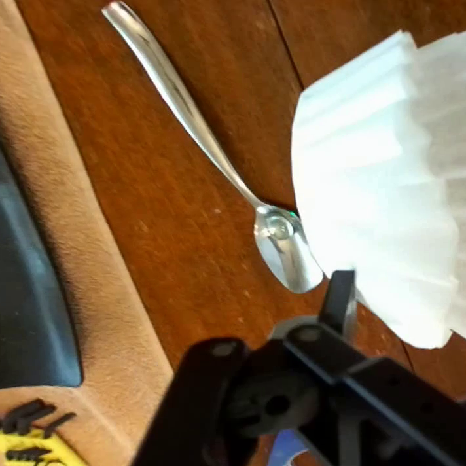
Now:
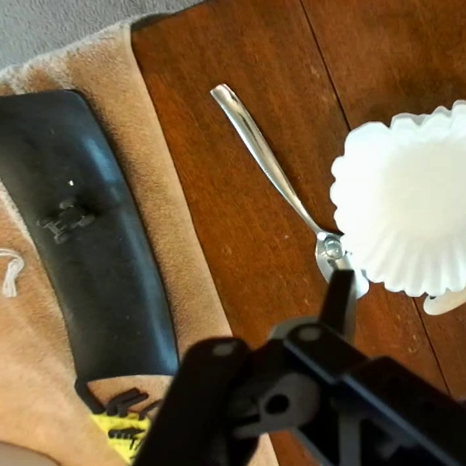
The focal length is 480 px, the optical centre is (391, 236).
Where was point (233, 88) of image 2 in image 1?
[136, 8]
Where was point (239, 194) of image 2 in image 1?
[153, 154]
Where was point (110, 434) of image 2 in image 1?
[9, 455]
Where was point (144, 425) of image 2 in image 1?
[52, 443]
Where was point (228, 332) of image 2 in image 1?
[150, 330]
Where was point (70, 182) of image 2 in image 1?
out of view
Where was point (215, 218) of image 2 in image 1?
[124, 186]
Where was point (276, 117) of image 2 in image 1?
[196, 49]
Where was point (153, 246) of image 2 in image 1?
[44, 222]
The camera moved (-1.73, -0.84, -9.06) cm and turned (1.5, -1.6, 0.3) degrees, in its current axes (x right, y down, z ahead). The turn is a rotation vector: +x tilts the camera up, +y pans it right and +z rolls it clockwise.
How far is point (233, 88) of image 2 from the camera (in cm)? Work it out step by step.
Match in image 1: (136, 8)
Lens distortion: small
Without the rotation = (136, 8) rotated by (-1.5, 1.6, -0.3) degrees = (155, 28)
Parallax in x = 155 − 233 = -78 px
Pixels from centre = 155 − 391 = -236 px
Depth = (focal length × move right − pixels from centre × move ahead) / parallax = (480 × (-1.73) − (-236) × (-9.06)) / (-78) = (-830.4 − 2138.16) / (-78) = -2968.56 / (-78) = 38.1 cm
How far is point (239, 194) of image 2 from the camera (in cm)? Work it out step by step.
Match in image 1: (153, 154)
Lens distortion: small
Without the rotation = (153, 154) rotated by (-1.5, 1.6, -0.3) degrees = (170, 169)
Parallax in x = 170 − 239 = -69 px
Pixels from centre = 170 − 391 = -221 px
Depth = (focal length × move right − pixels from centre × move ahead) / parallax = (480 × (-1.73) − (-221) × (-9.06)) / (-69) = (-830.4 − 2002.26) / (-69) = -2832.66 / (-69) = 41.1 cm
